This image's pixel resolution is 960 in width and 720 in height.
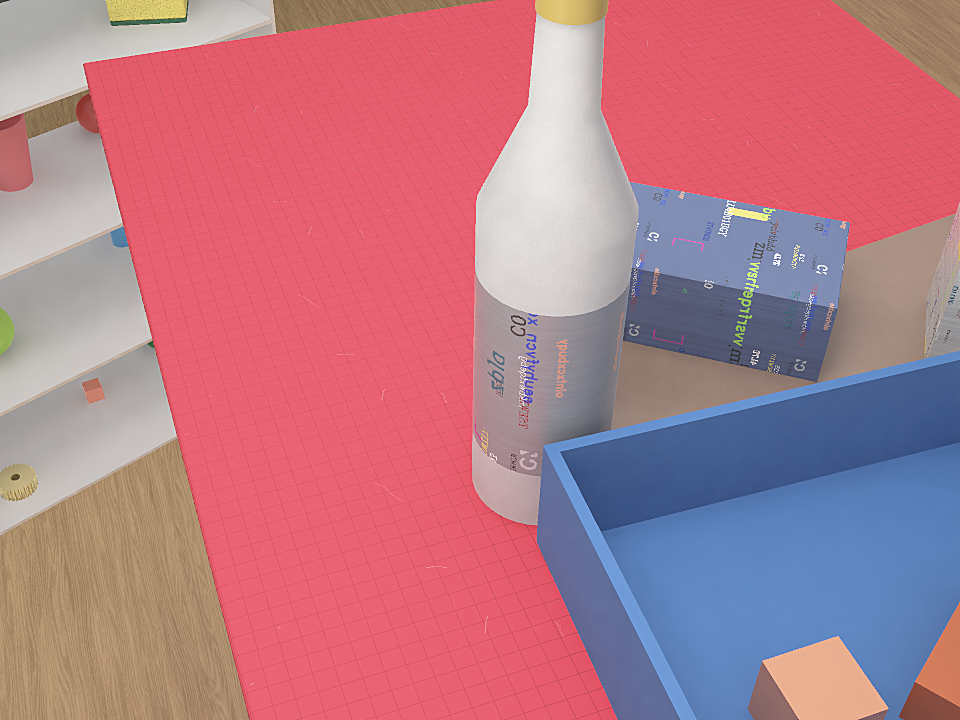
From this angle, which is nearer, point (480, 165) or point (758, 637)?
point (758, 637)

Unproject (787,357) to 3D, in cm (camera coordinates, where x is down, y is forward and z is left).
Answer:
(-0.2, 73.5, -19.0)

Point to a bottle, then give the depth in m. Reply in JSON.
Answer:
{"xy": [550, 267], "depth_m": 0.533}

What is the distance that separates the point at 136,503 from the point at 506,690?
130.7cm

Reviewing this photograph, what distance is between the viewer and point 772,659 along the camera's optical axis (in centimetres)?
54.0

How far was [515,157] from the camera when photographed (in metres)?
0.525

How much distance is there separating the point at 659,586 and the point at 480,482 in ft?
0.370

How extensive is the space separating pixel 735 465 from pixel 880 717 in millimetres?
161

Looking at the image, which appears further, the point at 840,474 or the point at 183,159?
the point at 183,159

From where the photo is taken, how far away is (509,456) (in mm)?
622

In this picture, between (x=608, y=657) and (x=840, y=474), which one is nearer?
(x=608, y=657)

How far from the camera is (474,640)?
599 mm

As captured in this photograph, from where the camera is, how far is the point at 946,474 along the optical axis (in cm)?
68.1

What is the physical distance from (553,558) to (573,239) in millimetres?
181

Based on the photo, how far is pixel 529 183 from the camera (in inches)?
20.53

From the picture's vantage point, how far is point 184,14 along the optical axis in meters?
1.565

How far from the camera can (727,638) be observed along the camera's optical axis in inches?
23.47

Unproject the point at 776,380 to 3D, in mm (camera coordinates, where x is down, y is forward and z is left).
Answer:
(13, 742, -185)
